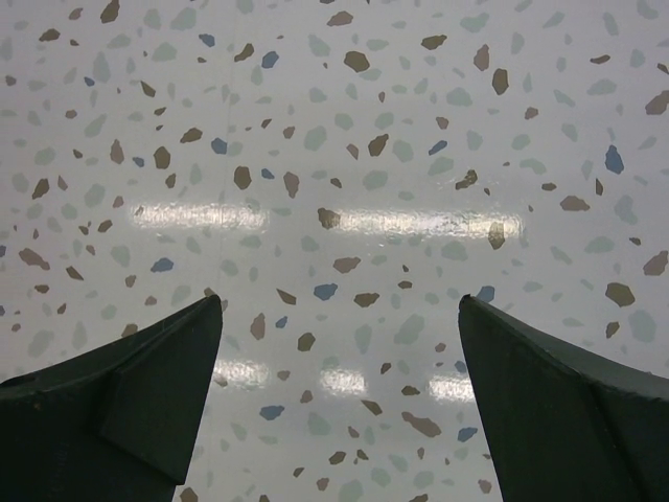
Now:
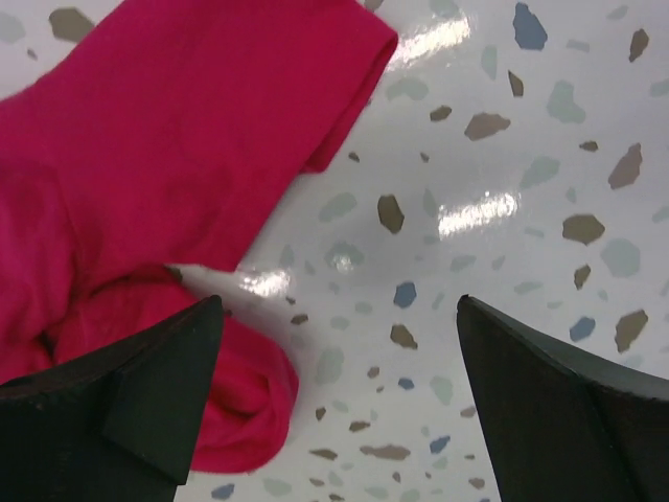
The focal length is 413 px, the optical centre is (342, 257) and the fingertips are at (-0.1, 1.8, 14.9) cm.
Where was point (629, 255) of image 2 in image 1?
[649, 326]
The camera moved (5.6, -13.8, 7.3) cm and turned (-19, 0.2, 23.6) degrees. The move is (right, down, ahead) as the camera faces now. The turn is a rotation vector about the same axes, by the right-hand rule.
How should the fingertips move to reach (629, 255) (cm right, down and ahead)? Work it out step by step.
Same point in image 1: (649, 326)
Lens distortion: small
Without the rotation = (649, 326) rotated by (19, -0.2, -23.6) degrees = (636, 56)
Shift in y = 56 - 255 = -199 px
Pixels from centre = 56 - 257 = -201 px
Depth = (focal length * move down - pixels from centre * move ahead) / shift = (413 * (-13.8) - (-201) * 7.3) / (-199) = (-5699.4 - (-1467.3)) / (-199) = -4232.1 / (-199) = 21.3 cm
Right of the camera ~ 15.0 cm
Down from the camera ~ -0.1 cm
From the fingertips = (right, down, depth) - fingertips = (15.0, -0.1, 21.3) - (-0.1, 1.8, 14.9) = (15.1, -1.9, 6.4) cm
Between the fingers? no
